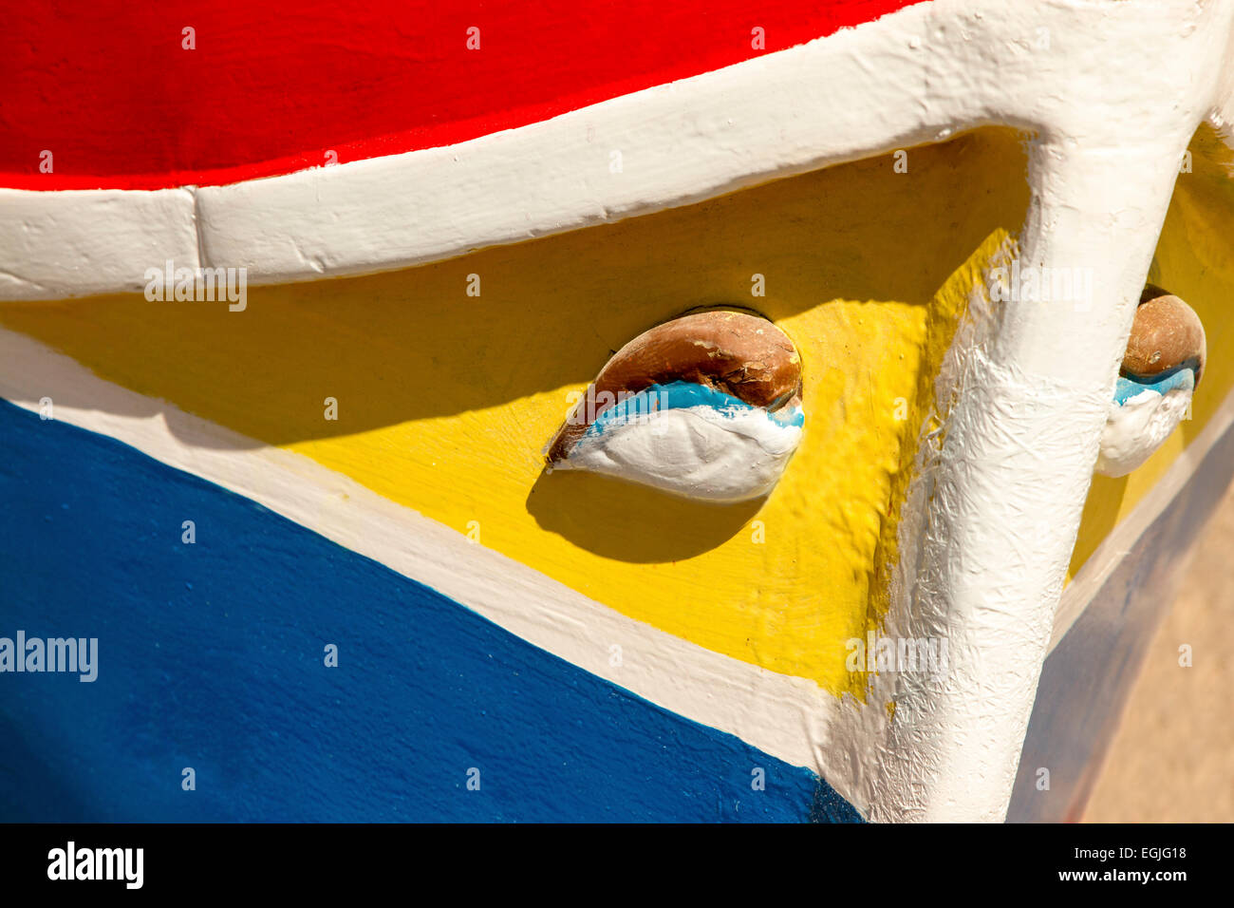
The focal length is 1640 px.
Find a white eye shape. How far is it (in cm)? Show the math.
Pixel: (692, 409)
Opposite edges: (550, 446), (798, 382)
Size in the image = √((798 − 550)² + (446 − 382)²) = 256 px
Actual size ≈ 12.5 cm
Depth = focal length × actual size ÷ size in the image = 1640 × 12.5 ÷ 256 = 80.1 cm
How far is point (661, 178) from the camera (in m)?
0.76
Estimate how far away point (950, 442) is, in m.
0.79
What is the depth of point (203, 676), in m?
0.95
